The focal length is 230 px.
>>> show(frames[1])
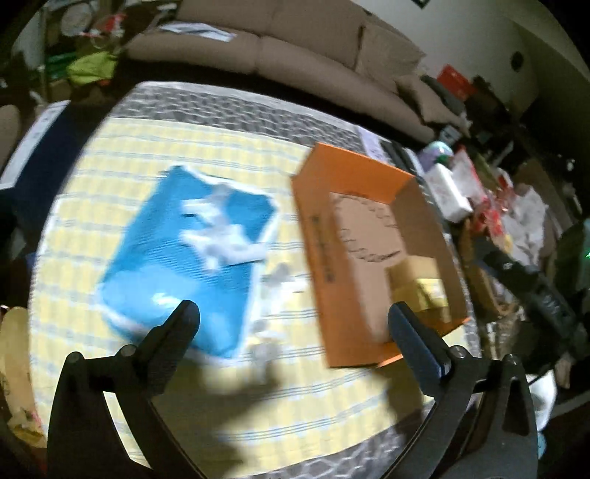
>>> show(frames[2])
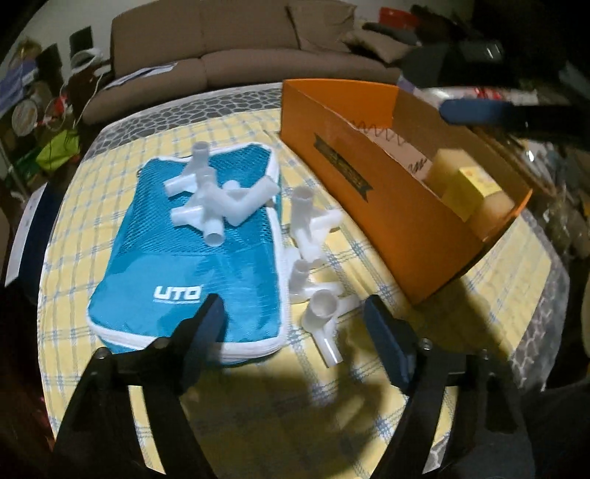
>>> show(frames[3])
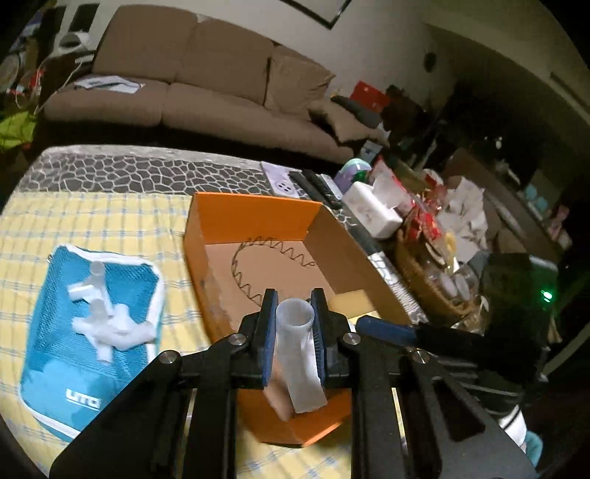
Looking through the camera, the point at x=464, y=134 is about 233.5 cm away.
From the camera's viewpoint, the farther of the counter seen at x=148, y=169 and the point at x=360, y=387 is the counter seen at x=148, y=169.
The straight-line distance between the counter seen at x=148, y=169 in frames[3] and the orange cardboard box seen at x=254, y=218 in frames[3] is 26.5 cm.
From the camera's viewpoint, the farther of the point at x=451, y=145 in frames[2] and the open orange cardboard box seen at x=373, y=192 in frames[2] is the point at x=451, y=145 in frames[2].
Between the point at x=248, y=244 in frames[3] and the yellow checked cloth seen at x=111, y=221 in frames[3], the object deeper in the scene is the point at x=248, y=244 in frames[3].
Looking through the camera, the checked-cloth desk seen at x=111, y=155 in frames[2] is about 28.1 cm away.
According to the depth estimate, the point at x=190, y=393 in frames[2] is 12.1 cm from the camera.
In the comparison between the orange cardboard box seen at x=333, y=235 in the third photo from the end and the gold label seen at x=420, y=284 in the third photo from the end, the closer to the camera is the orange cardboard box.
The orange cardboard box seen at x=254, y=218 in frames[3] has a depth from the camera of 35.0 cm.
